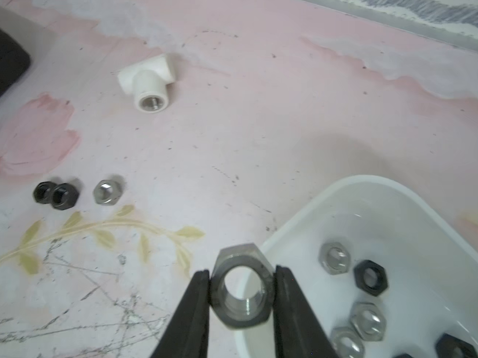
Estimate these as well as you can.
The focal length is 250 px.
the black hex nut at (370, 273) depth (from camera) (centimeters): 22
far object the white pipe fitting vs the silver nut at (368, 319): white pipe fitting
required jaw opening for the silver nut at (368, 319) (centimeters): 3
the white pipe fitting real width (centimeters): 6
